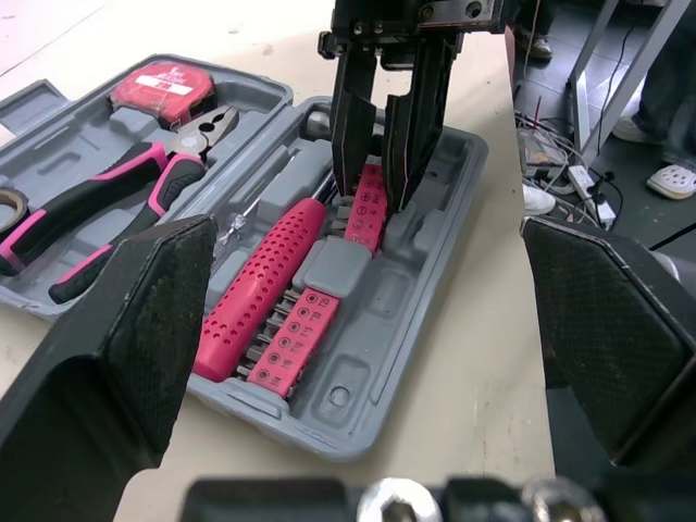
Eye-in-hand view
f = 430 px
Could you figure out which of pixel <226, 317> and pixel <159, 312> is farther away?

pixel <226, 317>

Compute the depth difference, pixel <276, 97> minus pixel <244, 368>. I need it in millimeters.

110mm

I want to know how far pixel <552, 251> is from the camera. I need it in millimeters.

86mm

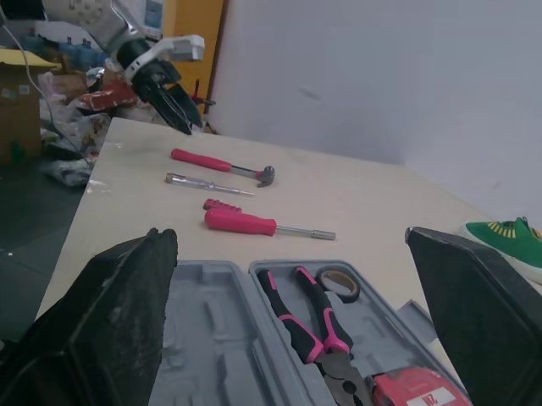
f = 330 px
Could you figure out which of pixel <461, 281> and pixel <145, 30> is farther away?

pixel <145, 30>

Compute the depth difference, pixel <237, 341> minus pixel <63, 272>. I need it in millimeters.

-35mm

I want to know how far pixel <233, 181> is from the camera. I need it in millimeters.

522mm

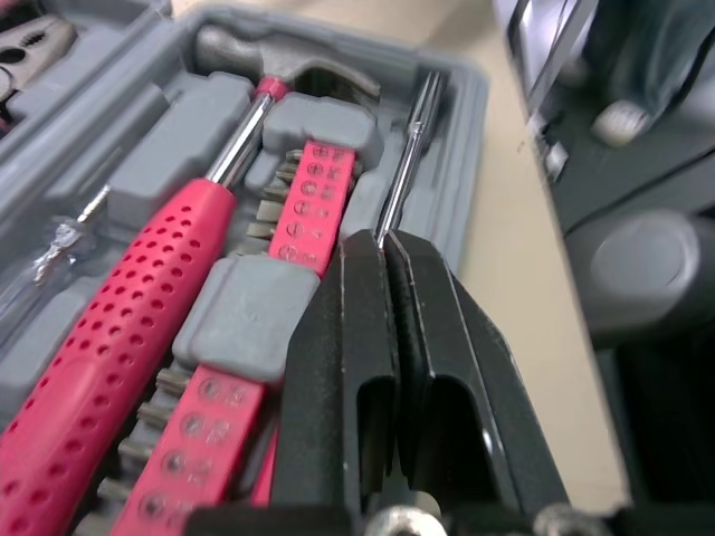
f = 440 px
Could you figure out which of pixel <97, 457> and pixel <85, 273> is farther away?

pixel <85, 273>

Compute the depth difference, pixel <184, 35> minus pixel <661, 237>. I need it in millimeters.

-113mm

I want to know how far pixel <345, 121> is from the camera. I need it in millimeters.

147mm

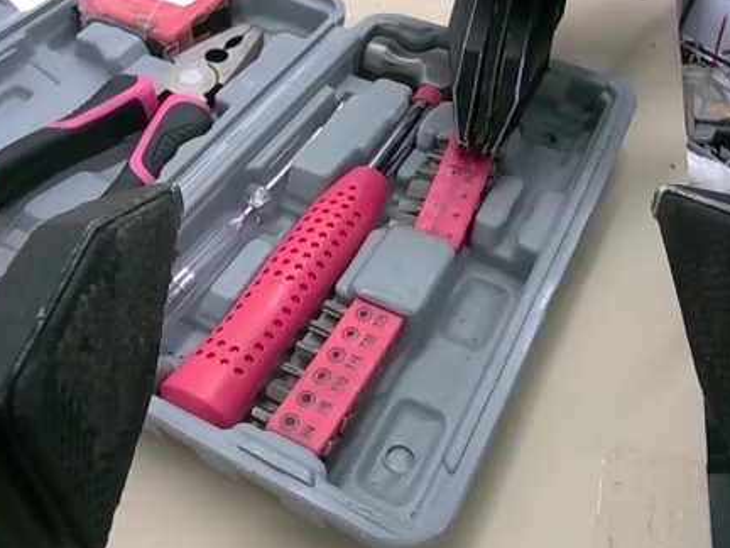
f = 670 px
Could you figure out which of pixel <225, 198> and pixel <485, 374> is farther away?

pixel <225, 198>

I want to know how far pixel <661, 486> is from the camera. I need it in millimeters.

181mm

